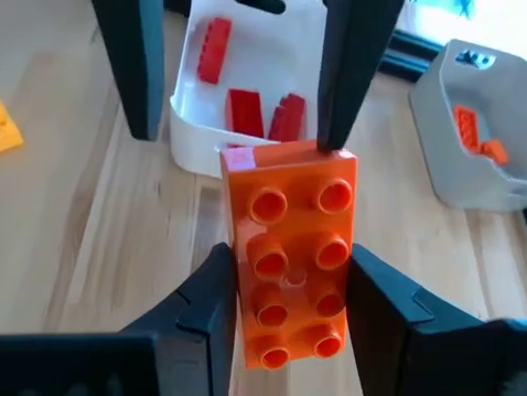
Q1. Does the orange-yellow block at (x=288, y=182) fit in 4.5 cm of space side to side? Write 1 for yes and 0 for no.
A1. 1

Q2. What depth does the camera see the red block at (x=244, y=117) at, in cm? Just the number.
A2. 35

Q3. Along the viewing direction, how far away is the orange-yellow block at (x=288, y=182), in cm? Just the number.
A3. 9

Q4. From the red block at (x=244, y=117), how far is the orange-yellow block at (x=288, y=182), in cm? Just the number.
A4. 27

